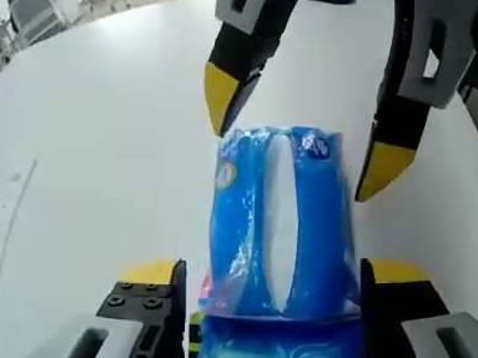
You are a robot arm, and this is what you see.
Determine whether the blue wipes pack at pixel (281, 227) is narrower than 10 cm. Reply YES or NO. YES
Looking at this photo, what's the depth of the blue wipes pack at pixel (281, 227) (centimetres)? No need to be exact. ~14 cm
